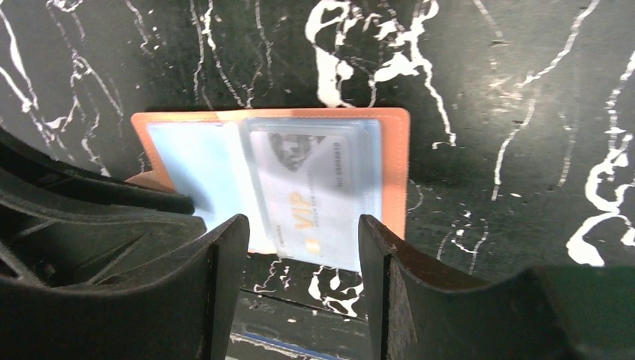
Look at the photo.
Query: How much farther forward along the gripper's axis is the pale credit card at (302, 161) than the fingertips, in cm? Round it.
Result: 4
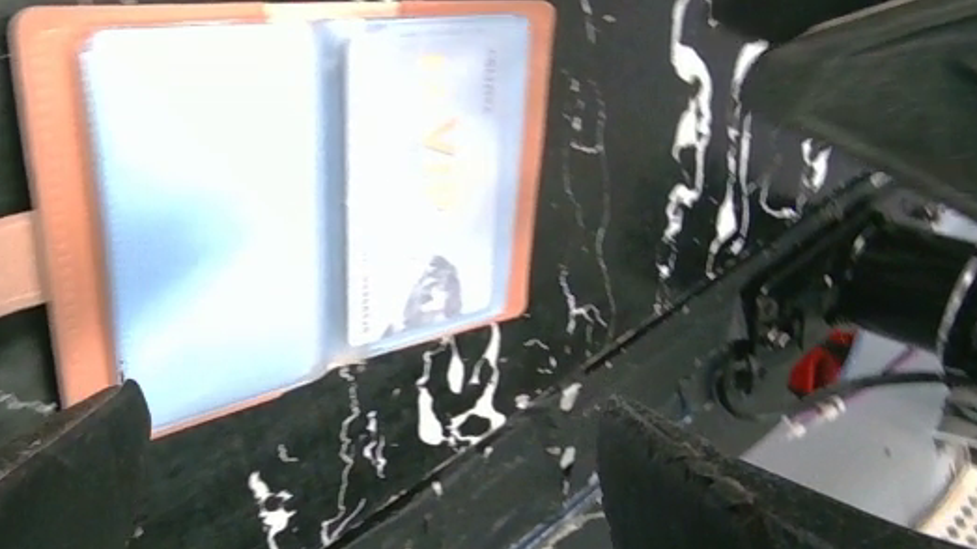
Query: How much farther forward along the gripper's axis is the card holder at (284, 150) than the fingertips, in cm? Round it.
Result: 8
